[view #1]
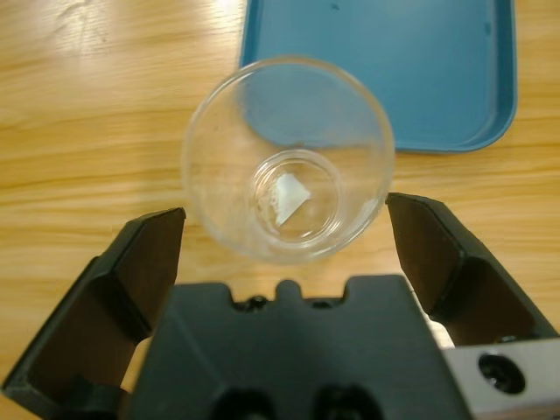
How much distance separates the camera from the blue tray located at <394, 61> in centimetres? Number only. 16.9
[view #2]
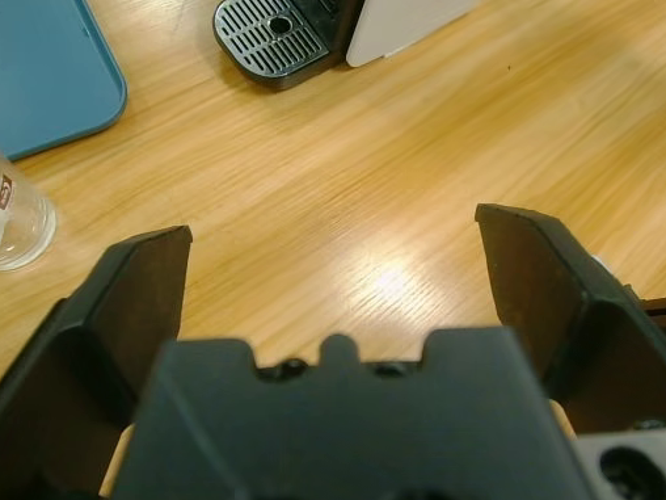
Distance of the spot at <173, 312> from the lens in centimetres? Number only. 10.9
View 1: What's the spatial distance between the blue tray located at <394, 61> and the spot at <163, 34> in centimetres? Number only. 16.4
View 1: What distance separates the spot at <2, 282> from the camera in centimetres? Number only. 18.3
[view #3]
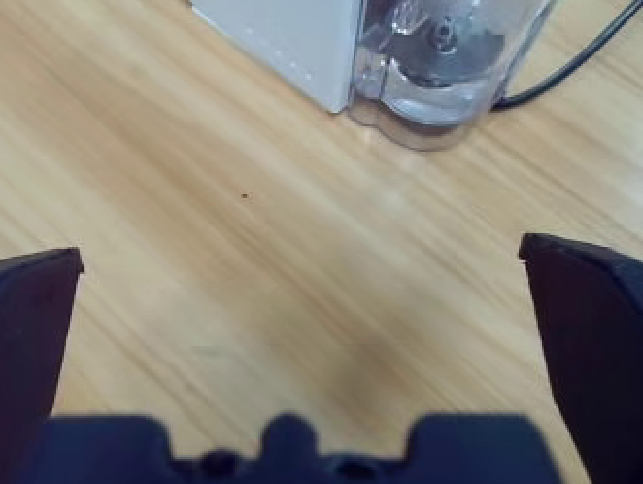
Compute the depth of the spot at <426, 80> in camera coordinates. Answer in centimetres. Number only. 29.6
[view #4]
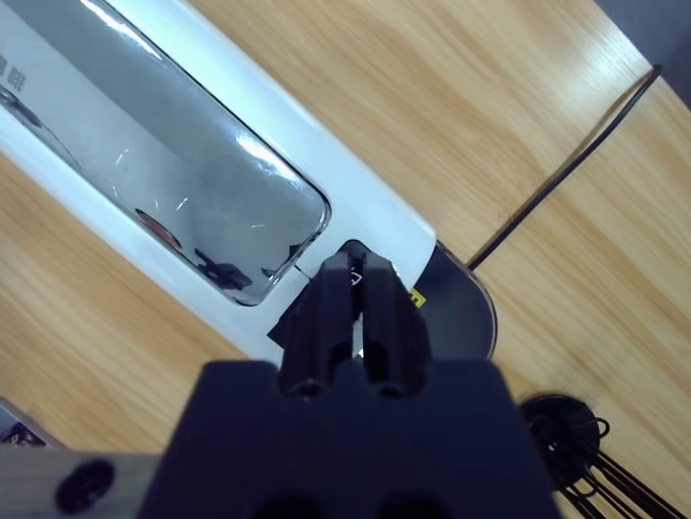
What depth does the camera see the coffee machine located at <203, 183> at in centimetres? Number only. 12.4
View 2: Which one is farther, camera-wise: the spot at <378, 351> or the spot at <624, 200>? spot at <624, 200>
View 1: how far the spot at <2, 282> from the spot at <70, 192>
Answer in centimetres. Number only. 8.4
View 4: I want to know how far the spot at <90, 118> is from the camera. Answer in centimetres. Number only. 12.2
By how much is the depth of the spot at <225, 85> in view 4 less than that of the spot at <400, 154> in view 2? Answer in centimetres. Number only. 23.2
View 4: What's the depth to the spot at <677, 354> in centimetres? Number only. 35.9
